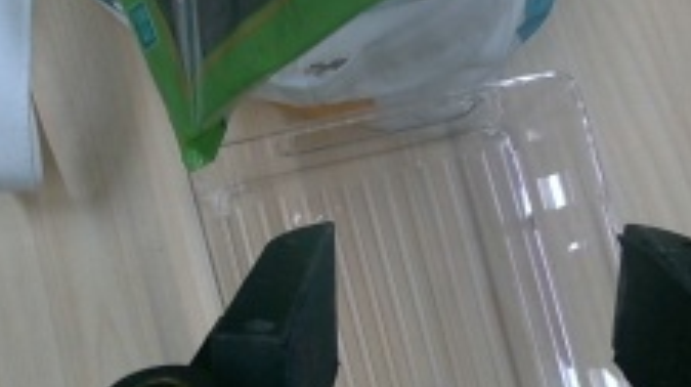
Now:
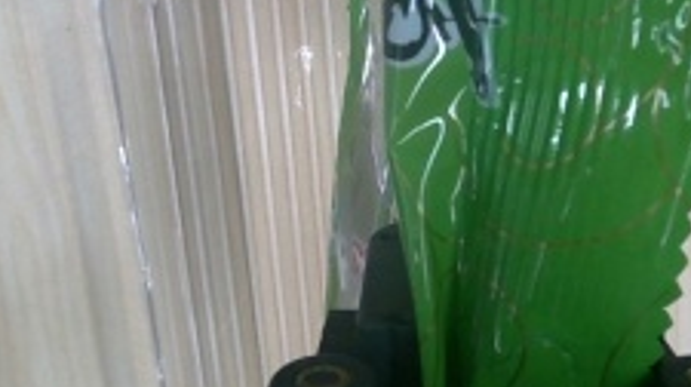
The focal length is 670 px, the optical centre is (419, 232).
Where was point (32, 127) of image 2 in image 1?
[136, 337]
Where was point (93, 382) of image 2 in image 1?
out of view
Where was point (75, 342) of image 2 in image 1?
out of view
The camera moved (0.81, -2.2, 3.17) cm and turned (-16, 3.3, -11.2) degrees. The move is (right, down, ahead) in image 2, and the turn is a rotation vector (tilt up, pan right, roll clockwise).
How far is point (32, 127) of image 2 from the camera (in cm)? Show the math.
Same point in image 1: (136, 337)
Lens distortion: small
With the camera's turn undone = (136, 337) rotated by (16, -3.3, 11.2) degrees = (90, 87)
Parallax in x = 90 - 32 = 58 px
Pixels from centre = 90 - 419 = -329 px
Depth = (focal length * move right - pixels from centre * move ahead) / parallax = (670 * 0.81 - (-329) * 3.17) / 58 = (542.7 - (-1042.93)) / 58 = 1585.63 / 58 = 27.3 cm
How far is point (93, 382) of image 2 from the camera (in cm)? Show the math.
Same point in image 1: out of view, so can't triangulate
Estimated depth ≈ 28.8 cm
